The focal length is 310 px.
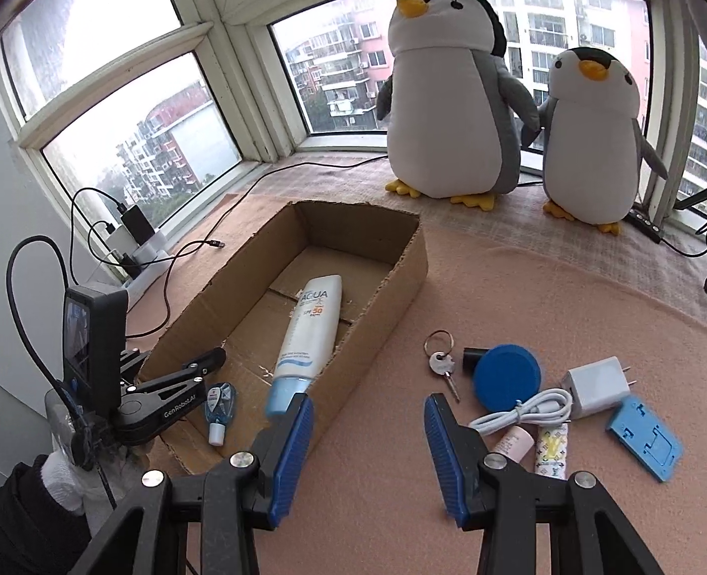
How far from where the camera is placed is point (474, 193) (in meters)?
0.359

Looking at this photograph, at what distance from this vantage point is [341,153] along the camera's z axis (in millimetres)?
572

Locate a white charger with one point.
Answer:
(596, 384)

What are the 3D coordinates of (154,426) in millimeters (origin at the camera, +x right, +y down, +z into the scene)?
(-138, 90, 165)

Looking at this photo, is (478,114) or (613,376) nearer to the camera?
(613,376)

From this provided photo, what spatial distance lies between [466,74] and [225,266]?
0.323 metres

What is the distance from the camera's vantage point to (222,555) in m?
0.039

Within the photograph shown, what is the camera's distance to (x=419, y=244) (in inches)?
9.84

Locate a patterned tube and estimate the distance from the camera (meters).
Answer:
(550, 450), 0.153 meters

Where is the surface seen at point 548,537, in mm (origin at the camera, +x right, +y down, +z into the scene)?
(125, 156, 120)

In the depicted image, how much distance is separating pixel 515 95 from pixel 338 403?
35.8cm

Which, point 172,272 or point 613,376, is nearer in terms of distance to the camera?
point 613,376

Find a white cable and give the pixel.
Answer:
(523, 412)

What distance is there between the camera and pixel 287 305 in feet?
1.037

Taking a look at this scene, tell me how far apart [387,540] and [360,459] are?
0.063 m

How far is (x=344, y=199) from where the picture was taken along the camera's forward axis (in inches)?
17.50

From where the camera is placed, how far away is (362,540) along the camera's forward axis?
0.156m

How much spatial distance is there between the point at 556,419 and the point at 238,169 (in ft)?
2.318

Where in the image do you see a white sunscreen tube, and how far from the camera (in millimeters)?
(311, 324), 249 millimeters

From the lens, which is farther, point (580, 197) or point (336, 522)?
point (580, 197)

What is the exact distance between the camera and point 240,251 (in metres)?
0.306

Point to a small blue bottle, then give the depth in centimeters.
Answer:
(221,405), 23.3 centimeters

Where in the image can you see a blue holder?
(646,442)
